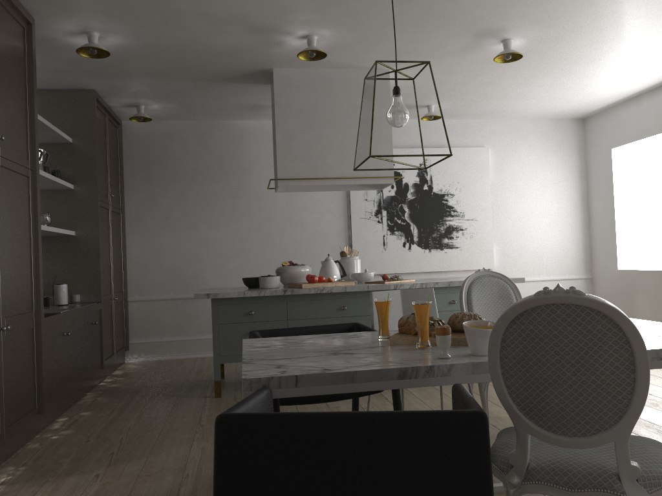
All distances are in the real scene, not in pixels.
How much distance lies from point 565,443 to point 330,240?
182 inches

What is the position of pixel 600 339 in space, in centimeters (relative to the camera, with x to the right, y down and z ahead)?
(62, 21, 131)

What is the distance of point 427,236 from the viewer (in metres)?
6.07

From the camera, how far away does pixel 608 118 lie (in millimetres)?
6001

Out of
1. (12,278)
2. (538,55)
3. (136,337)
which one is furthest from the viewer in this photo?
(136,337)

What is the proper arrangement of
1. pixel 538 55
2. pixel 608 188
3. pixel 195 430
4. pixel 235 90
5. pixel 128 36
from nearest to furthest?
pixel 195 430
pixel 128 36
pixel 538 55
pixel 235 90
pixel 608 188

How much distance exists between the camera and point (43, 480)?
8.21 feet

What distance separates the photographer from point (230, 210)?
5805mm

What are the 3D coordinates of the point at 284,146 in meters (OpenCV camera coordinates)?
(-0.35, -0.76, 4.31)

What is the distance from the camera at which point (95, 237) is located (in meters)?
4.60

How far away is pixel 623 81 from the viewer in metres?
5.05

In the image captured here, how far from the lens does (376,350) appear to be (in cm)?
203

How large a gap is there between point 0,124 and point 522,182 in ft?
16.7

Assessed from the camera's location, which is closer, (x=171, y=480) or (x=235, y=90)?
(x=171, y=480)

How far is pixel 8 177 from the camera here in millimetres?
2927

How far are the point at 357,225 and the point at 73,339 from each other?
9.95ft

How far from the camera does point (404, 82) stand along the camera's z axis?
15.7ft

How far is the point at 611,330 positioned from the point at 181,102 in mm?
4540

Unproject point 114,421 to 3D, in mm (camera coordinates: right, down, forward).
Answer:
(-1291, 1037, 3424)

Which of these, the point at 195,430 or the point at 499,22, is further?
the point at 499,22

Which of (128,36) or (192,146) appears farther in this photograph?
(192,146)

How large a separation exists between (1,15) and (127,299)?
3179mm

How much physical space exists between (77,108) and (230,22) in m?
1.84
